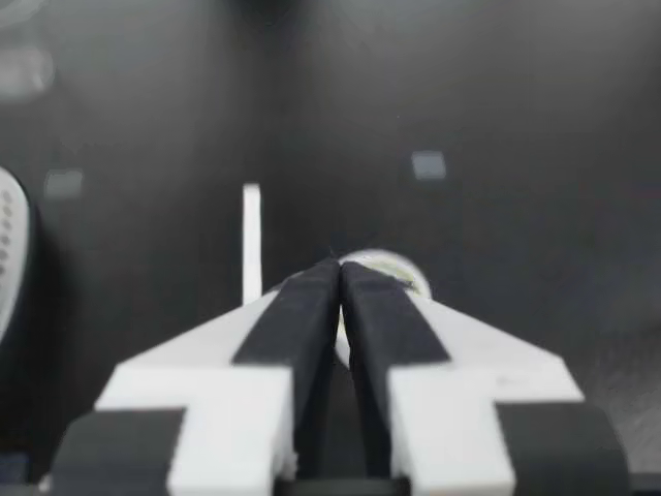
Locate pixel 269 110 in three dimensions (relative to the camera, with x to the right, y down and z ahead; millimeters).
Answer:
(-52, -85, 414)

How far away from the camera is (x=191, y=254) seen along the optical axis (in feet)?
1.141

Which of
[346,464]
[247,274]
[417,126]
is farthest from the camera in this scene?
[417,126]

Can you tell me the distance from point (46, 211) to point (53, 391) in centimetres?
10.9

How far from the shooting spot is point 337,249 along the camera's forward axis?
1.154ft

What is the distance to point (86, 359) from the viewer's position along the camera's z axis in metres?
0.313

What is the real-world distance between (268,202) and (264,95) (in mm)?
89

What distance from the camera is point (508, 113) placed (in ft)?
1.365

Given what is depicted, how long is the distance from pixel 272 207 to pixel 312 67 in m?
0.122

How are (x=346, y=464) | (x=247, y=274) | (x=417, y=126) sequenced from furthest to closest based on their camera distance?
(x=417, y=126), (x=247, y=274), (x=346, y=464)

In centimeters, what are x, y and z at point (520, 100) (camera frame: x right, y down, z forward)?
(10.8, -9.3, 42.3)

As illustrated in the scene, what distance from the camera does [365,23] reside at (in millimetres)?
468

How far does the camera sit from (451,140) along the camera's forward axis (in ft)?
1.317

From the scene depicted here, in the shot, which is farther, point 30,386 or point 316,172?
point 316,172

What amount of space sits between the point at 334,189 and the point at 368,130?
5.2 centimetres

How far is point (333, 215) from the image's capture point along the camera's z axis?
36.5 centimetres

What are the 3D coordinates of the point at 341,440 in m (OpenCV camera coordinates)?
(-0.004, 0.087, 0.291)

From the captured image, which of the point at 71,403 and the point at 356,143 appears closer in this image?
the point at 71,403

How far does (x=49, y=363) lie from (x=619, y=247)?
296 millimetres

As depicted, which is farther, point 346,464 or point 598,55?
point 598,55

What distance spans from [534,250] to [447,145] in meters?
0.087

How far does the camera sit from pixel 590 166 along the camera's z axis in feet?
1.282

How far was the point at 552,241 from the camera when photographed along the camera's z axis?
35.8 centimetres
